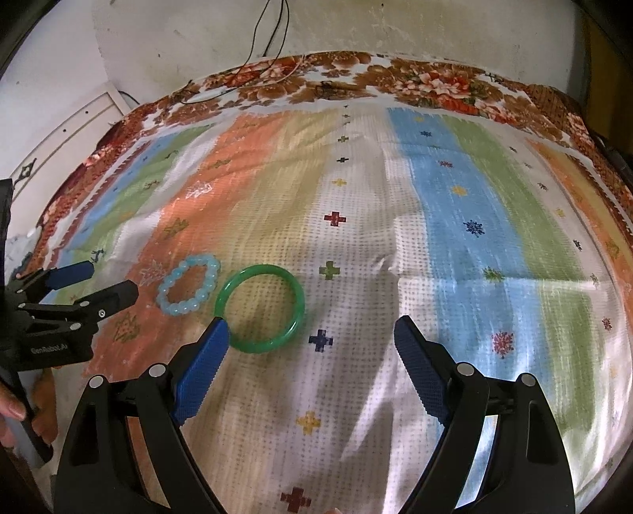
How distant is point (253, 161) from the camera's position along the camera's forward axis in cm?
32.1

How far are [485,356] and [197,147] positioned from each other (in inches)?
20.08

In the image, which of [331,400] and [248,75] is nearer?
[331,400]

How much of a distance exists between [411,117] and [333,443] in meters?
0.495

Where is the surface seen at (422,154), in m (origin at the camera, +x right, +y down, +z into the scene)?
(0.146, -0.143, 0.289)

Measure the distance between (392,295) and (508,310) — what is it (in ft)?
0.340

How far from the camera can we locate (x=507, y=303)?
0.499ft

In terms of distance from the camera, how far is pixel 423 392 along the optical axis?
2.99 inches

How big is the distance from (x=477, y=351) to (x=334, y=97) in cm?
54.6

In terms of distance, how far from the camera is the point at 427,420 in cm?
11.6

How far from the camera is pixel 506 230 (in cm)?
19.6

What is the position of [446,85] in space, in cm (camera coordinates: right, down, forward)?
(36.1, -48.0, 47.0)

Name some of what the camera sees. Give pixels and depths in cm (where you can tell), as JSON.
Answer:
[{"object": "white panel", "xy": [71, 131]}, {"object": "green bangle", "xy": [260, 308]}, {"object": "striped cloth", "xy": [455, 237], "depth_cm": 19.6}, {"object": "beaded bracelet", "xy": [189, 285]}]

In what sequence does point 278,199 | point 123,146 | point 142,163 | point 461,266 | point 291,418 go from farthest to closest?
point 123,146
point 142,163
point 278,199
point 461,266
point 291,418

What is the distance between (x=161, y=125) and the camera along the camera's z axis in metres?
0.565

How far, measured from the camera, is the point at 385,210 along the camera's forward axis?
0.223 metres

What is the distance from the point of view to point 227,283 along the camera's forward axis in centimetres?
19.3

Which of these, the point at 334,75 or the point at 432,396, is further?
the point at 334,75
